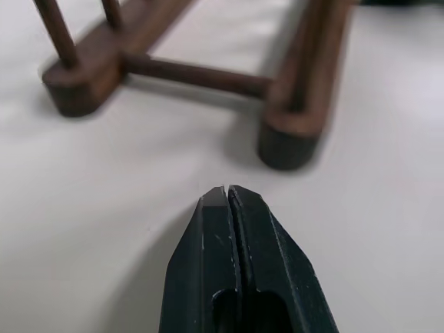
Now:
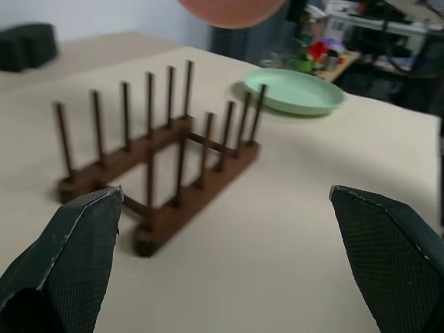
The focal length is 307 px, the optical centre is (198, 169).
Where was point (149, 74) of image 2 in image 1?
out of view
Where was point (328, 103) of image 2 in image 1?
out of view
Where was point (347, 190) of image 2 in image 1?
on the gripper
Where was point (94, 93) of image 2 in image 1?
out of view
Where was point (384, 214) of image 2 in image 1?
on the gripper
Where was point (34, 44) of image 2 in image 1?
out of view
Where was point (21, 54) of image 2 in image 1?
out of view
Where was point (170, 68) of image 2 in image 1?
out of view
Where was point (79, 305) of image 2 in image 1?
on the gripper
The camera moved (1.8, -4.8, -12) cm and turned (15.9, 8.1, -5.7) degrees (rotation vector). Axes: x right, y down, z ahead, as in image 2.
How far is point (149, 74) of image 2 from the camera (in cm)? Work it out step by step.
In image 1: out of view, so can't triangulate
Estimated depth ≈ 32.1 cm
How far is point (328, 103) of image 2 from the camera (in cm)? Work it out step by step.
In image 1: out of view, so can't triangulate
Estimated depth ≈ 57.6 cm
